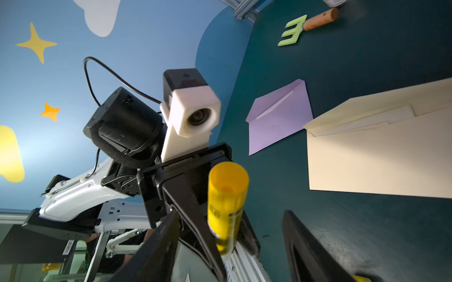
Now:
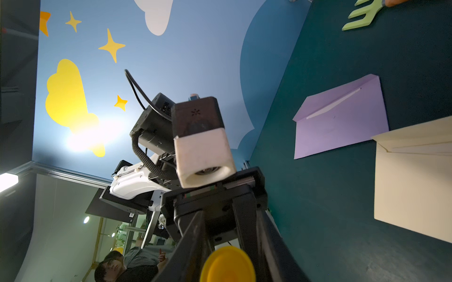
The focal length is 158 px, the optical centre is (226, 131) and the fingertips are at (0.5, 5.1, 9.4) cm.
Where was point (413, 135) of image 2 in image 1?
[327, 120]
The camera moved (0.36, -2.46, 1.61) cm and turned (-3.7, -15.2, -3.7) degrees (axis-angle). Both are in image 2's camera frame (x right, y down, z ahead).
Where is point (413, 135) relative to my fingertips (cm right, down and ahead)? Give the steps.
In image 1: (327, 120)
Lens distortion: small, but non-square pixels can throw off triangulation
Depth ≈ 20.1 cm
Right of the camera = (x - centre x) · depth / focal length = (413 - 226) · 20.1 / 158 = 23.8 cm
Down from the camera = (y - centre y) · depth / focal length = (135 - 131) · 20.1 / 158 = 0.5 cm
From the fingertips = (right, down, depth) - fingertips = (23.8, 0.5, 20.1) - (0.5, 5.1, 9.4) = (23.3, -4.6, 10.7) cm
If I closed now, would that point be between the fingertips? no
